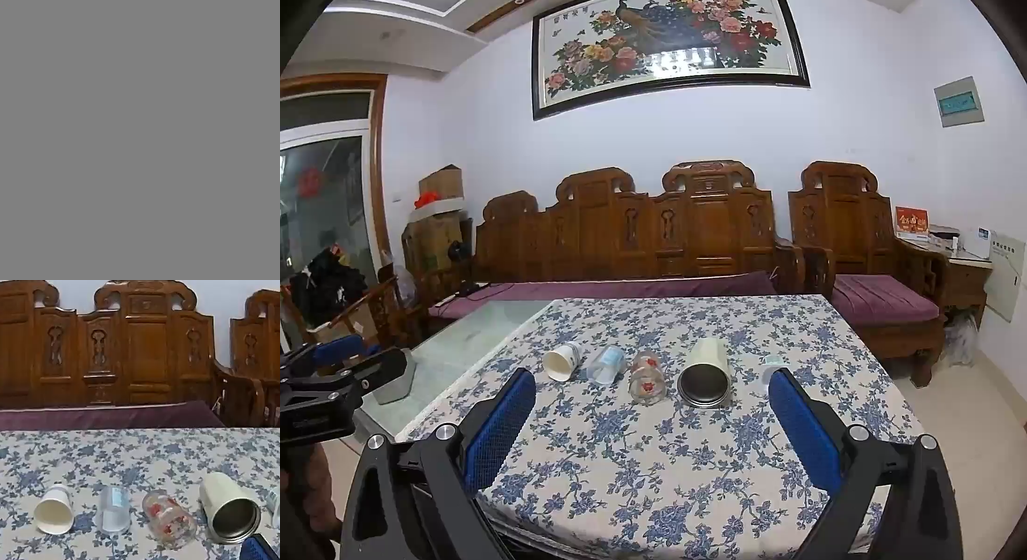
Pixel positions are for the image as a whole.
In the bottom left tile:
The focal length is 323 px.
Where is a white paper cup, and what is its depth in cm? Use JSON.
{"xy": [54, 508], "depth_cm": 54.0}
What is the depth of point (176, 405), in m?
1.57
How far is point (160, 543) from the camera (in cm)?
52.7
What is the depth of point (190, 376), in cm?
159.9
